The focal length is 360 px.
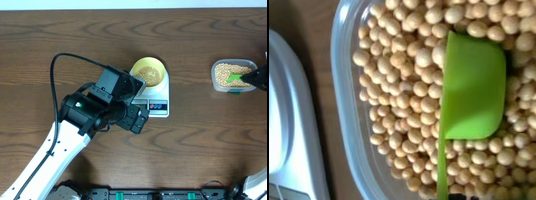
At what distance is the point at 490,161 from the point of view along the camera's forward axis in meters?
0.152

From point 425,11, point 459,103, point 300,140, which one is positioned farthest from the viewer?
point 300,140

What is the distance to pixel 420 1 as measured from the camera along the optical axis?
151 mm

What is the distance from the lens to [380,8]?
0.162 m

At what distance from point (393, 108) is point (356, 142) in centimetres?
2.5

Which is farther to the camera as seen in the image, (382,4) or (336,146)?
(336,146)

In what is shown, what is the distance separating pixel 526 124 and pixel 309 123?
0.236m

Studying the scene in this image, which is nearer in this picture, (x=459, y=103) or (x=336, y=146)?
(x=459, y=103)

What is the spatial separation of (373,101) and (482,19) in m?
0.066

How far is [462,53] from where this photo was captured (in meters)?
0.134

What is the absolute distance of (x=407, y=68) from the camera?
0.162 metres

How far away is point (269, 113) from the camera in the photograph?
1.104 feet

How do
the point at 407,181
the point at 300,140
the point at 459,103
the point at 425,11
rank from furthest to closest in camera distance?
the point at 300,140
the point at 407,181
the point at 425,11
the point at 459,103

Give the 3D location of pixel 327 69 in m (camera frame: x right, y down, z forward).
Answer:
(-0.064, -0.026, 0.325)

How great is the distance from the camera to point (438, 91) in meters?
0.154

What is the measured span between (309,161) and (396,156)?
0.588 ft

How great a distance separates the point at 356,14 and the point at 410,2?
1.08 inches

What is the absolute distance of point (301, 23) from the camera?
0.346 meters

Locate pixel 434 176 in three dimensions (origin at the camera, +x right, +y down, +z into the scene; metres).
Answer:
(0.015, 0.034, 0.163)

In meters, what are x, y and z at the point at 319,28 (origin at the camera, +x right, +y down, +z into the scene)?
(-0.071, -0.062, 0.325)

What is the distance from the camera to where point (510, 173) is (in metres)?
0.149

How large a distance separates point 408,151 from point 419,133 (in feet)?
0.034

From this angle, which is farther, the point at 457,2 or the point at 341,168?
the point at 341,168
